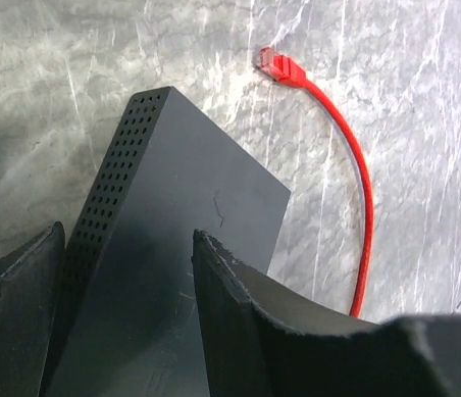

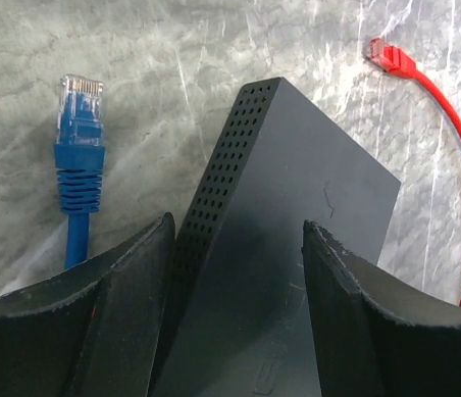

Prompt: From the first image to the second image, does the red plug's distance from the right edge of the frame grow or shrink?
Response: Shrink.

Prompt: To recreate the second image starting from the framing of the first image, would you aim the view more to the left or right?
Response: Left.

